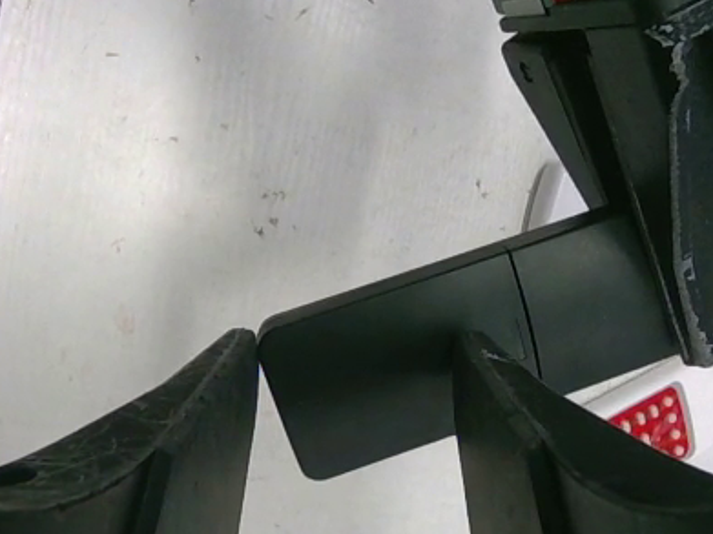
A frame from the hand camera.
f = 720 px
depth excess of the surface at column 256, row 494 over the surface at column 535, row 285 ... 0.164 m
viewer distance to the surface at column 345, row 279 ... 0.323 m
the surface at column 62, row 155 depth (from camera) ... 0.278 m
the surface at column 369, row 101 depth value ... 0.320 m
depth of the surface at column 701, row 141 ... 0.134 m
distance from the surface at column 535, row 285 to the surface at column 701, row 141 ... 0.043 m
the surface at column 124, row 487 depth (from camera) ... 0.071 m
